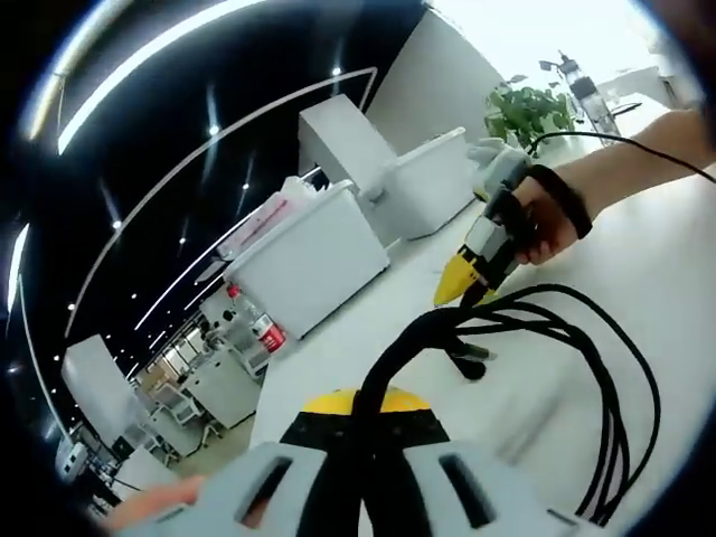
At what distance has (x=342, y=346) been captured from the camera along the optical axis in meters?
0.405

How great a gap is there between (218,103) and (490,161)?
2.722 metres

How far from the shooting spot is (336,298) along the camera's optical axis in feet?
2.035

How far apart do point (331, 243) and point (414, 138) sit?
3494 millimetres

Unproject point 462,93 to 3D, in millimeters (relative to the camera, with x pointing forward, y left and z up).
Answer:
(2020, -1120, 2113)

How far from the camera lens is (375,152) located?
2703mm

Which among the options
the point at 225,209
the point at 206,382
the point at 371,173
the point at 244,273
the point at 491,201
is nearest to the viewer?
the point at 491,201

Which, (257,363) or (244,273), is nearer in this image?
(244,273)

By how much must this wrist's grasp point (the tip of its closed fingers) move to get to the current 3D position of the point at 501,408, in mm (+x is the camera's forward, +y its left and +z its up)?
(2, -97, -45)

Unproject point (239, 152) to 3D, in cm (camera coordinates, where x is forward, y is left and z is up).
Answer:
(271.2, 182.0, 172.0)

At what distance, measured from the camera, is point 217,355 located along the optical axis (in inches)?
78.20

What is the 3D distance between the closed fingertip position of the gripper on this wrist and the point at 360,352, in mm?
228

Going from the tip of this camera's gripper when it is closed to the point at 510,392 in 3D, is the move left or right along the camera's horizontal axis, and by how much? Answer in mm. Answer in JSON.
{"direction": "right", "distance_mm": 107}

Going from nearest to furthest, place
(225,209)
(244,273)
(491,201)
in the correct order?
(491,201) < (244,273) < (225,209)

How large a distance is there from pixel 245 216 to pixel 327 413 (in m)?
5.086

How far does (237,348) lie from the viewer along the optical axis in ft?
6.708

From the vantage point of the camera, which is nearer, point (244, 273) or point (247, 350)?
point (244, 273)

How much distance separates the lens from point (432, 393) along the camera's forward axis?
187 millimetres

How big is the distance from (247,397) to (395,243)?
7.561ft

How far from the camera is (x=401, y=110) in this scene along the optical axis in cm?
304.3

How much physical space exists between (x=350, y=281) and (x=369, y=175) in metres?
2.380

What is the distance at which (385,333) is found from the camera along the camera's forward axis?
348 mm

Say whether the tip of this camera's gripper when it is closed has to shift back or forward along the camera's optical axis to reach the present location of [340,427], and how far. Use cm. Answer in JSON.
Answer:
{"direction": "back", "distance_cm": 5.8}

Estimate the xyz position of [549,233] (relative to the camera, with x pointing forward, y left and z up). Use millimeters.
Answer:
(173, -172, 38)

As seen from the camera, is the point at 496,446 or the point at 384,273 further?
the point at 384,273

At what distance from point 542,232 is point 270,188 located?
4818 mm

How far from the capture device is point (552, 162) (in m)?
0.470
